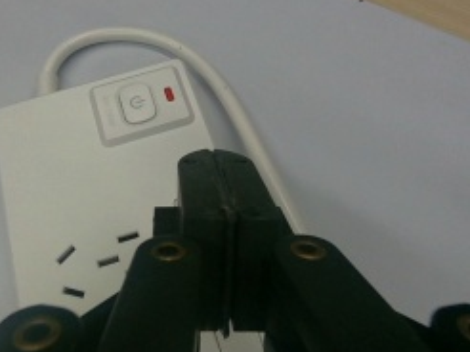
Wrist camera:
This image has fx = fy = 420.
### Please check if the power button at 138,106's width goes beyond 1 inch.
no

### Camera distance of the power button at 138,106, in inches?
6.7

